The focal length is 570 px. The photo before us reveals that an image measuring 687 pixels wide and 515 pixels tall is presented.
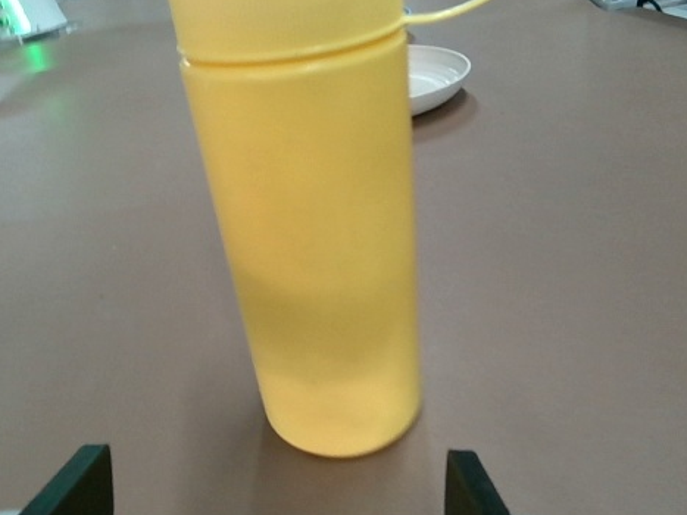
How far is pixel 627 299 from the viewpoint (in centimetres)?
26.7

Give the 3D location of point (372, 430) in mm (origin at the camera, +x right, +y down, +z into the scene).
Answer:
(10, 62, 204)

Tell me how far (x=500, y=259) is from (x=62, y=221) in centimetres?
30.8

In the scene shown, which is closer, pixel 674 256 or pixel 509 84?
pixel 674 256

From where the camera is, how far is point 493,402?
0.224 metres

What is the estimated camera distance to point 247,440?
0.724 feet

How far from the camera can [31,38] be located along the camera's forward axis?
1.105m

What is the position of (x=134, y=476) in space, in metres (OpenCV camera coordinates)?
(-0.079, 0.083, 0.213)

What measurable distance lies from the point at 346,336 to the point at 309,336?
0.012 meters

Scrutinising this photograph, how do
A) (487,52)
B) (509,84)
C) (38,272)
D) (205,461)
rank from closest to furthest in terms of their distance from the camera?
(205,461)
(38,272)
(509,84)
(487,52)

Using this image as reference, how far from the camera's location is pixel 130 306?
0.307m

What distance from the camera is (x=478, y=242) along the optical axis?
1.049ft

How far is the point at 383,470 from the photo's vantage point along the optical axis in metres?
0.204

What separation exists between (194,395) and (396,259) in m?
0.121

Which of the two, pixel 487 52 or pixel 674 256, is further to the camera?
pixel 487 52

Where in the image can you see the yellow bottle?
[303, 178]

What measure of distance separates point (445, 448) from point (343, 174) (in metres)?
0.115

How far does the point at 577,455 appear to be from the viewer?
20.1 cm
